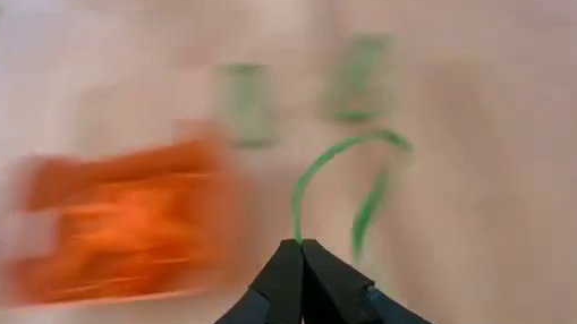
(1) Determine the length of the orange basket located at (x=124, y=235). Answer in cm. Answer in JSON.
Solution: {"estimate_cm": 15}
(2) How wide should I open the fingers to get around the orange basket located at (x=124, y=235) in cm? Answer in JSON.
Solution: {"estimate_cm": 9}
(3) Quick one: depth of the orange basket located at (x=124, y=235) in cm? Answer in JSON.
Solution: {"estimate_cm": 22}
